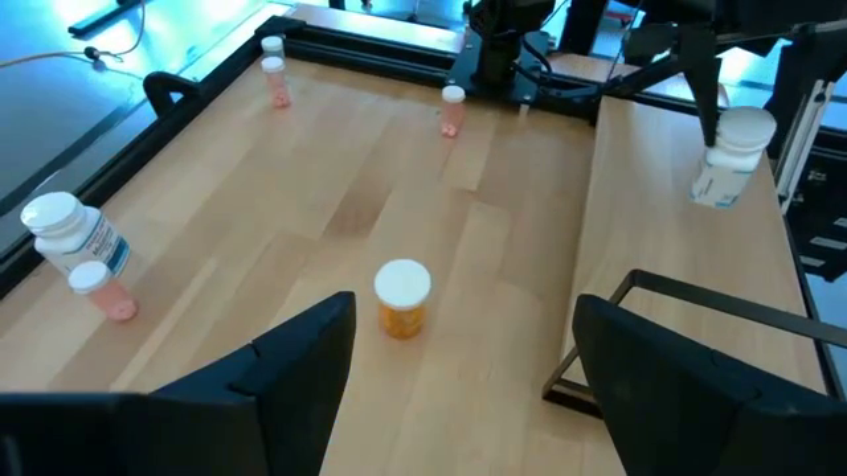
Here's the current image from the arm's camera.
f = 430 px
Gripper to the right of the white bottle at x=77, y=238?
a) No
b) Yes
b
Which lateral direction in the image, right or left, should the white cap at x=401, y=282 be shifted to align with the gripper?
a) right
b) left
a
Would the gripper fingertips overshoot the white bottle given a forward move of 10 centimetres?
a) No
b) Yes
a
